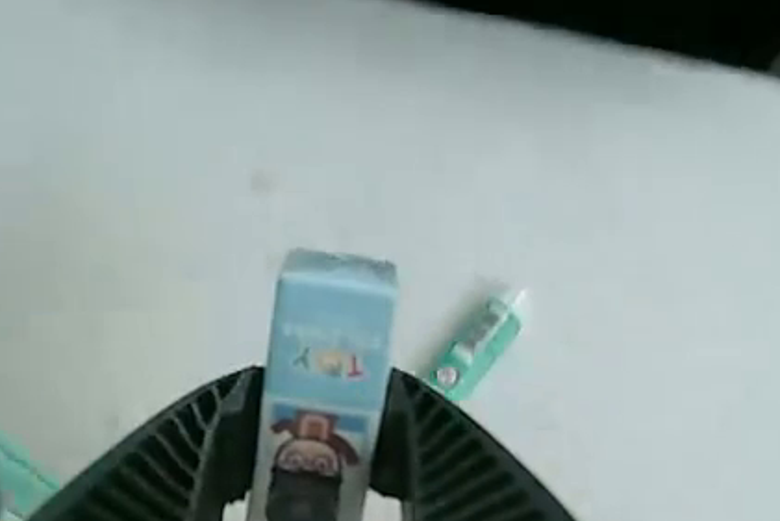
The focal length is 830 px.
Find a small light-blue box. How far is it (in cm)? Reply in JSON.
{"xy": [332, 317], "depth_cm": 12.6}
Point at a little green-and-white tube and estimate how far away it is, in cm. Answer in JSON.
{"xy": [471, 345], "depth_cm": 35.5}
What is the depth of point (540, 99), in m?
0.409
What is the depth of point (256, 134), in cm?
40.8
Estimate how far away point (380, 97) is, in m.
0.412
